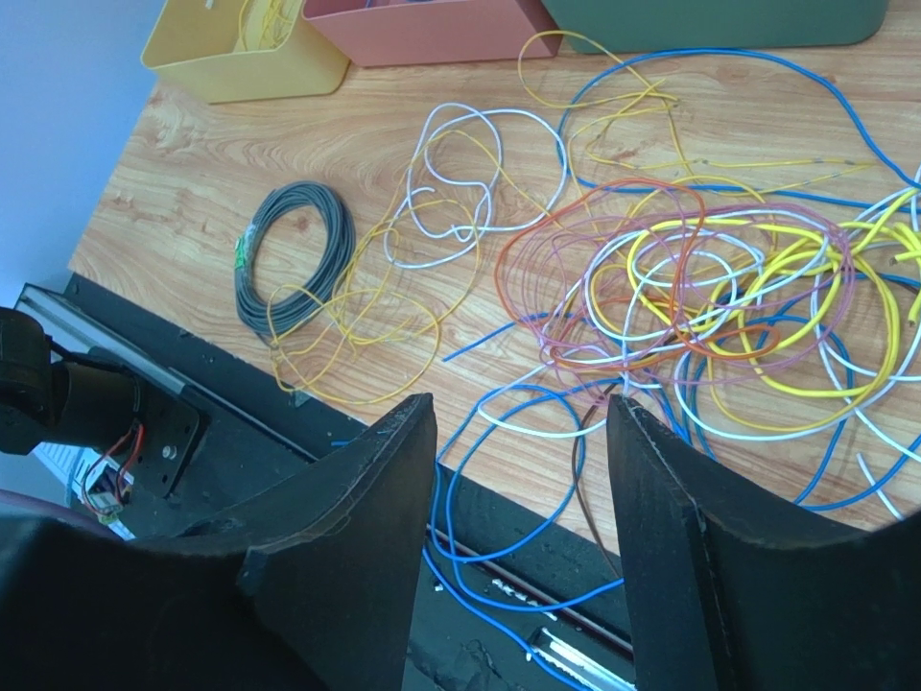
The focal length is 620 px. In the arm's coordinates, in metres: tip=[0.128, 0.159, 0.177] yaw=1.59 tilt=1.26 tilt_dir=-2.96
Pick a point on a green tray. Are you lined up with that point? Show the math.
Green tray: pixel (671, 32)
Going straight down, the gripper lands at: (687, 485)
Error right in the image ≈ 0.020 m, ignoring height (the point only appears left of the landing spot because of the viewpoint)
Error up in the image ≈ 0.244 m
Image right, in the arm's axes = (cos(yaw), sin(yaw)) = (cos(1.59), sin(1.59)) = (-0.019, 1.000)
Image up, in the arm's axes = (-sin(yaw), cos(yaw)) = (-1.000, -0.019)
Move = error right × image right + error up × image up = 0.020 × (-0.019, 1.000) + 0.244 × (-1.000, -0.019) = (-0.244, 0.015) m
Target = tip + move = (0.128, 0.159) + (-0.244, 0.015) = (-0.116, 0.174) m
Distance to move = √((-0.244)² + 0.015²) = 0.244 m
Lined up (within 0.02 m)? 0.244 ≥ 0.02, so no
